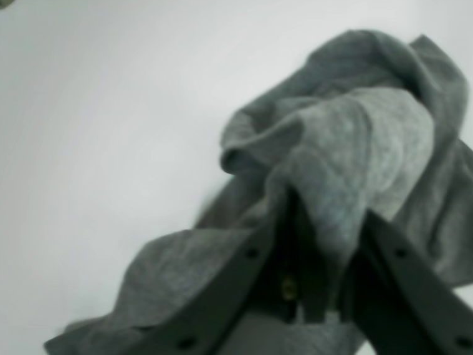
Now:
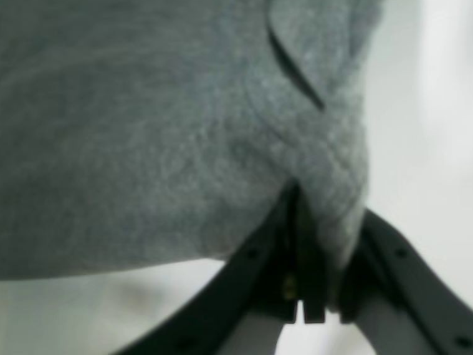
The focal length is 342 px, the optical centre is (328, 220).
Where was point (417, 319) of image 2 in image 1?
on the gripper
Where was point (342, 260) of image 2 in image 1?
moved
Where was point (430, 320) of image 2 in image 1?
on the gripper
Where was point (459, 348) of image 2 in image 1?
on the gripper
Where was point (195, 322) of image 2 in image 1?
on the gripper
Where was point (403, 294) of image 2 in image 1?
on the gripper
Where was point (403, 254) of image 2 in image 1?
on the gripper
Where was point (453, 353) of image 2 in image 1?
on the gripper
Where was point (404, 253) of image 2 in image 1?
on the gripper
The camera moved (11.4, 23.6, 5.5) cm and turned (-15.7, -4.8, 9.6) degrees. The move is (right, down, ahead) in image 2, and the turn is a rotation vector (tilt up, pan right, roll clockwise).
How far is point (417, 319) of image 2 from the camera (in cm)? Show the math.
Same point in image 1: it moves with the camera, so can't triangulate
Depth by eye ≈ 6.4 cm
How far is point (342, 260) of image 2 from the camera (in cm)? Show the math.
Same point in image 1: it moved, so can't triangulate
Depth by eye ≈ 9.6 cm
